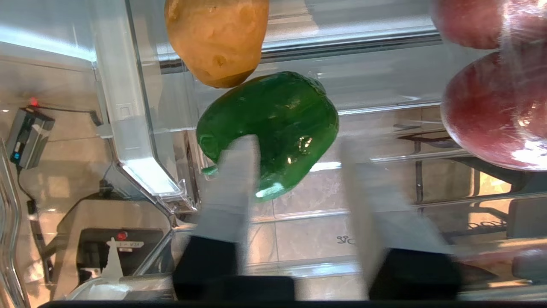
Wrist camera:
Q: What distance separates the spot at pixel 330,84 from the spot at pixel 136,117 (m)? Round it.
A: 0.18 m
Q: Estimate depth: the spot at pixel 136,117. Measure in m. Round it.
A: 0.19 m
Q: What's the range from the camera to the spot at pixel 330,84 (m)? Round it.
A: 0.28 m
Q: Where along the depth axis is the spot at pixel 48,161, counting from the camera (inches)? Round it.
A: 43 in
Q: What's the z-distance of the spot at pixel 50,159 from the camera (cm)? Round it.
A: 110 cm
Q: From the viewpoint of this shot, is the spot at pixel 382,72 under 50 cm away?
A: yes
